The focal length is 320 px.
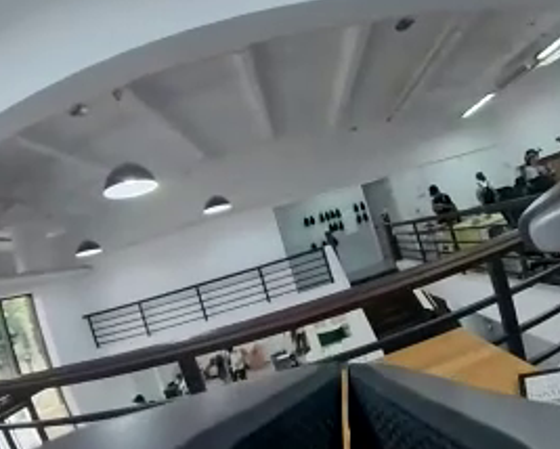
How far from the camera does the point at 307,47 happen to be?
3.813 metres

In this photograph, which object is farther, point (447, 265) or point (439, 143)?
point (439, 143)

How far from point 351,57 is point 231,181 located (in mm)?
3867

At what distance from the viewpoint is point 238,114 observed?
5.165m

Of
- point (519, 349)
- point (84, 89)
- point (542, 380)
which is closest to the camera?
point (542, 380)

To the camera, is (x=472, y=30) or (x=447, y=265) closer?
(x=447, y=265)

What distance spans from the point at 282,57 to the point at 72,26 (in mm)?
3221

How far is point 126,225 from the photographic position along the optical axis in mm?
6873

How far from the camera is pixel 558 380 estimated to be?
471 millimetres

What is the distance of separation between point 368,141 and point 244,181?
3020mm

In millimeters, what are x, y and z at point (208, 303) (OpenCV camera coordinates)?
(-1655, 1798, 7255)

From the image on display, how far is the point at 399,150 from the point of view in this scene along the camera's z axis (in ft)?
23.062

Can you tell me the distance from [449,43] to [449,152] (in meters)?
3.718

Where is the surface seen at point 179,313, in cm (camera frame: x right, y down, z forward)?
(-233.8, 203.7, 720.4)

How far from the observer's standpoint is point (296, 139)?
7.065 meters

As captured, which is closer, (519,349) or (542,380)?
(542,380)

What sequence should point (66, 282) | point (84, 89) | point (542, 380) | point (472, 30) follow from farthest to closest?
point (66, 282)
point (472, 30)
point (84, 89)
point (542, 380)

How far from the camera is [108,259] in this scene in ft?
23.691

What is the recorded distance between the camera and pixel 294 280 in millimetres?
7368

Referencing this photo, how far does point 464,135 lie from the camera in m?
6.930

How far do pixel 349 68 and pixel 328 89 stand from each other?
83.4 cm

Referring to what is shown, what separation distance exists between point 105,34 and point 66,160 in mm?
4082

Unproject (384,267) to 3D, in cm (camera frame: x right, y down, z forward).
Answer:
(265.0, 113.1, 770.8)
